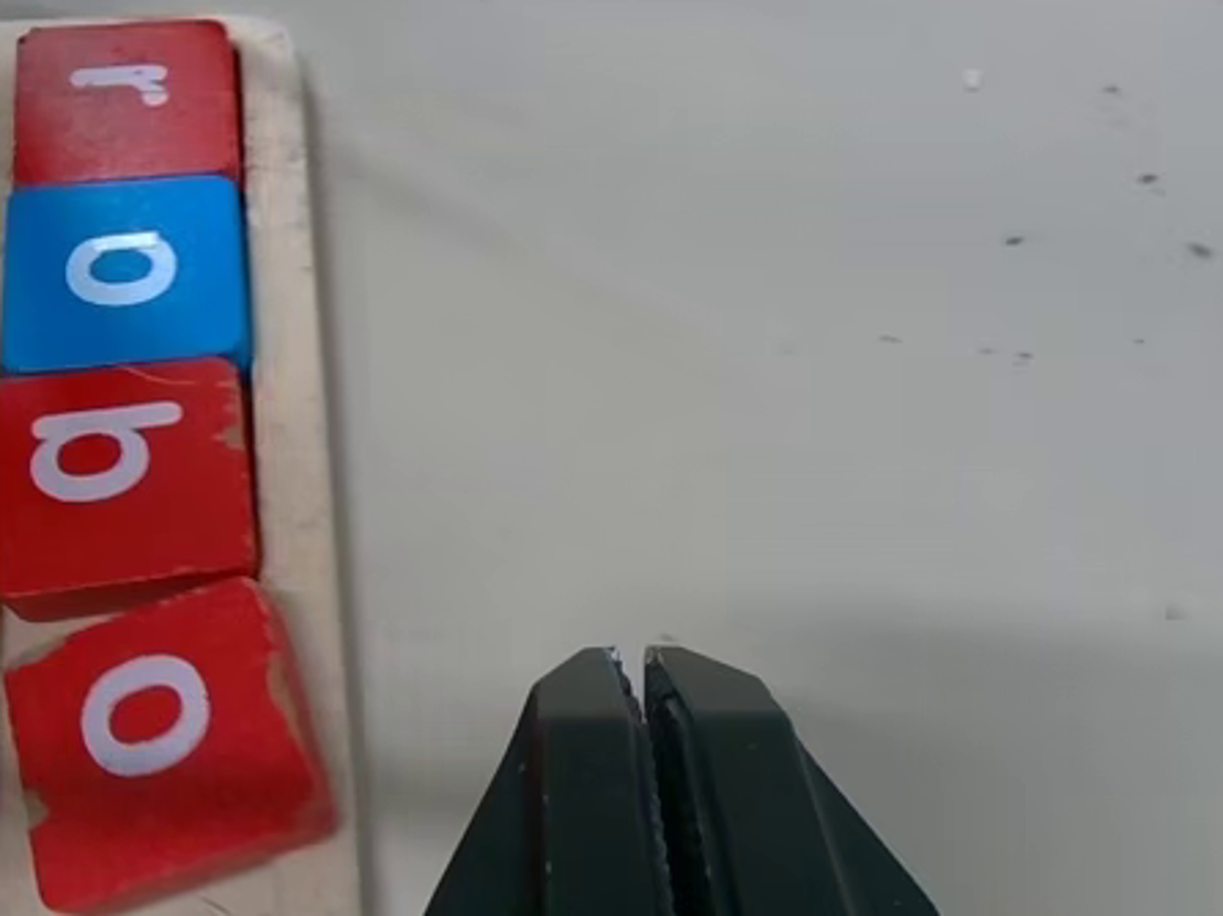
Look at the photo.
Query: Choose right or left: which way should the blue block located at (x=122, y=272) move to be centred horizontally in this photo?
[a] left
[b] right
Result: b
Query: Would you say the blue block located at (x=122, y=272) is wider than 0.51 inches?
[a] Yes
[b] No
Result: a
